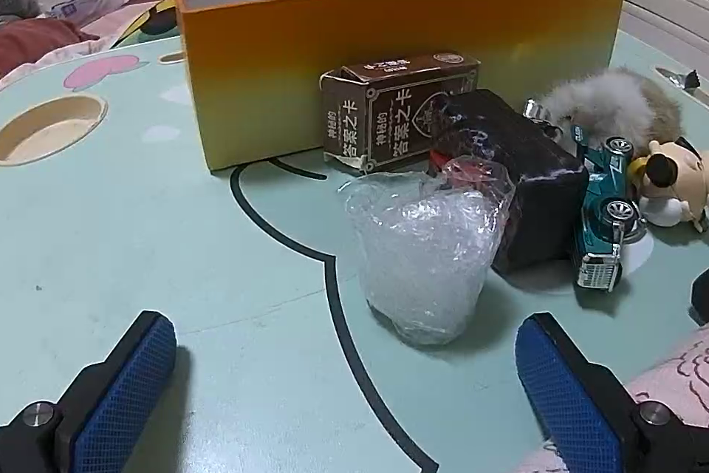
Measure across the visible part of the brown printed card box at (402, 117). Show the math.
Actual size ≈ 3.9 cm
Opposite edges: (394, 59), (409, 158)
Size in the image = √((409 − 394)² + (158 − 59)²) = 100 px
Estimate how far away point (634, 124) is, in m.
0.148
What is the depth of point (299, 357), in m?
0.115
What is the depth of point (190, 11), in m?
0.140
